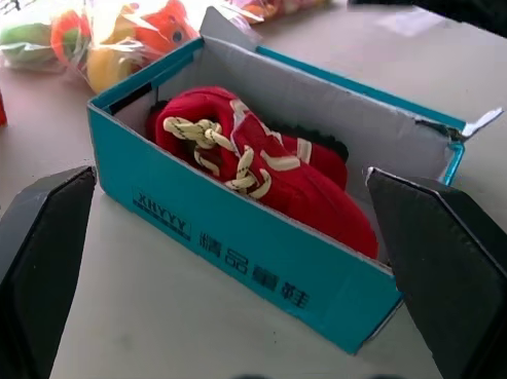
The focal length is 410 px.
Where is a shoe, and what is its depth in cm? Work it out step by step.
Position in the image: (206, 126)
Edge pixels: (167, 103), (369, 223)
Size in pixels = √((369 - 167)² + (223 - 103)²) = 235 px
Actual size ≈ 14.5 cm
Distance = focal length · actual size / size in pixels = 410 · 14.5 / 235 = 25.3 cm
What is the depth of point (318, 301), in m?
0.216
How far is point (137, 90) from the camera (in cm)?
28.5
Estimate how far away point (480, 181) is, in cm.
32.5
